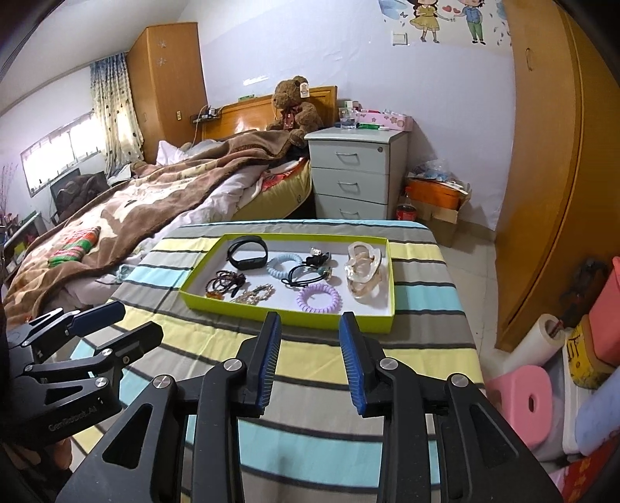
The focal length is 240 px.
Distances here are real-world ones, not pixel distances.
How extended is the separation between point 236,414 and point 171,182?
4.743ft

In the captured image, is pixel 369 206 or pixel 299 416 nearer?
pixel 299 416

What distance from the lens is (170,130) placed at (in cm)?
169.5

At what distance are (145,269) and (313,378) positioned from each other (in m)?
0.40

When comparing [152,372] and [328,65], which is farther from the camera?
[328,65]

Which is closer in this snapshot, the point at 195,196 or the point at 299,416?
the point at 299,416

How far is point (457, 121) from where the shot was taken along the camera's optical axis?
94.7 cm

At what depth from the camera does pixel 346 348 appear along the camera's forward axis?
0.320 feet

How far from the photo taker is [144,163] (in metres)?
1.94

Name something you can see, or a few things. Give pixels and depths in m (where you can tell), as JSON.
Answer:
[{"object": "lime green tray", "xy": [286, 315]}, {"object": "teddy bear", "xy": [294, 105], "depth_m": 1.108}, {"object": "brown blanket", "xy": [154, 194], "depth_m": 1.002}, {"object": "black wristband", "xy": [247, 252], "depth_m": 0.408}, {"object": "light blue coil hair tie", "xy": [284, 265]}, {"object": "purple coil hair tie", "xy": [319, 298]}]

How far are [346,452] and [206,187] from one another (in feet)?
3.32

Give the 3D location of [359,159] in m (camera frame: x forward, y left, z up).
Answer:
(0.953, -0.218, 0.434)

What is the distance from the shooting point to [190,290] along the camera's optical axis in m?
0.32

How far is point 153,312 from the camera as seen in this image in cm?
30.9

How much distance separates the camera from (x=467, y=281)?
0.95 m

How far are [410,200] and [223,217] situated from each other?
0.87 metres

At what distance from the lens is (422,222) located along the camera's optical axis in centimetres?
114.0

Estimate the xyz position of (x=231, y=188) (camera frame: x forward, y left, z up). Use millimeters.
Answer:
(845, 290, 272)
